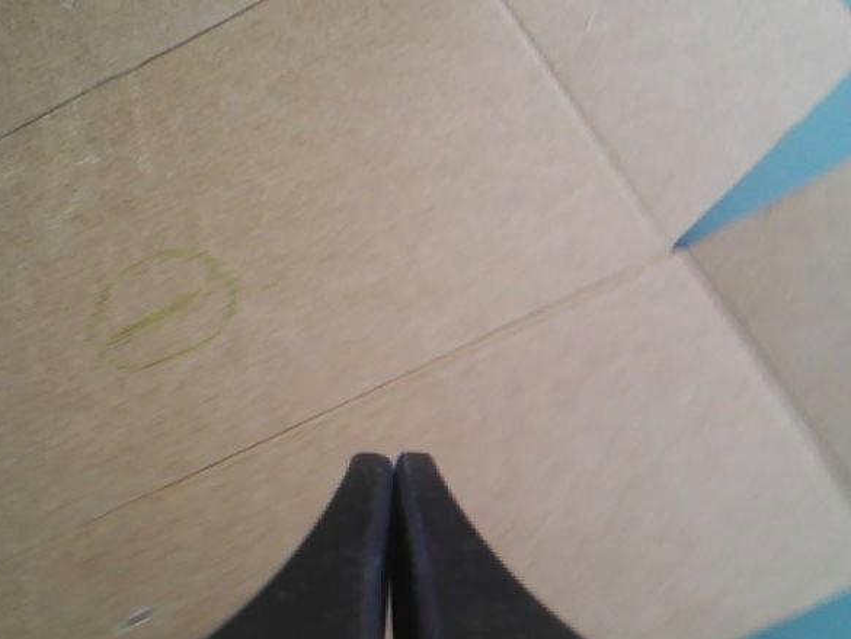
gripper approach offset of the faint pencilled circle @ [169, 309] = 6.9 in.
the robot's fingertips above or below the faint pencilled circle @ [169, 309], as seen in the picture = Below.
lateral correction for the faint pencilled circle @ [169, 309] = Left.
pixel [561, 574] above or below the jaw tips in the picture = Below.
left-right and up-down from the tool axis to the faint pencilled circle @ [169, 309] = 3.6 in to the left, 1.1 in down.
